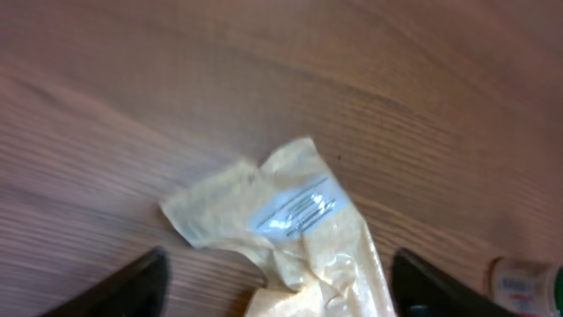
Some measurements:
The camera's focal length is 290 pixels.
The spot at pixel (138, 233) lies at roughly 20.1 centimetres from the camera.
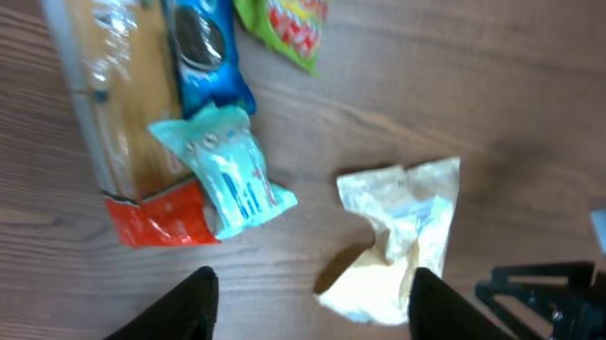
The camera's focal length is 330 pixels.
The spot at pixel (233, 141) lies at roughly 25.0 centimetres from the camera.
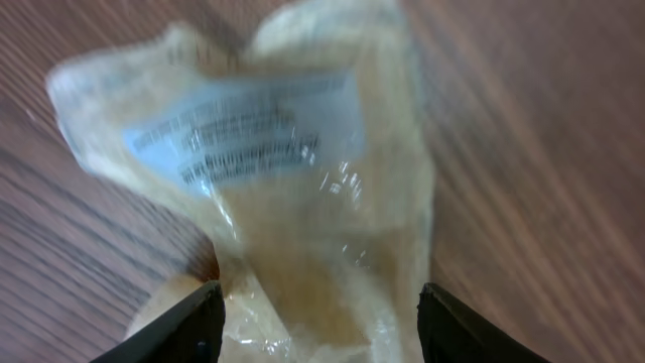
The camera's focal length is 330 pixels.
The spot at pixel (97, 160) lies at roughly 14.5 centimetres from the camera.
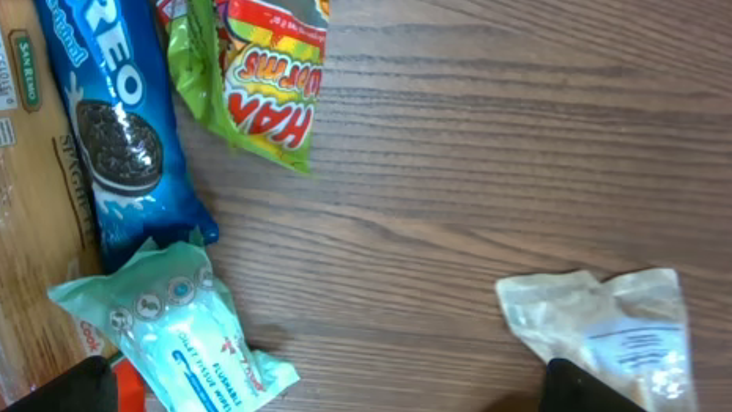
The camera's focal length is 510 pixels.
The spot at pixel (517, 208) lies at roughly 33.7 centimetres from the camera.
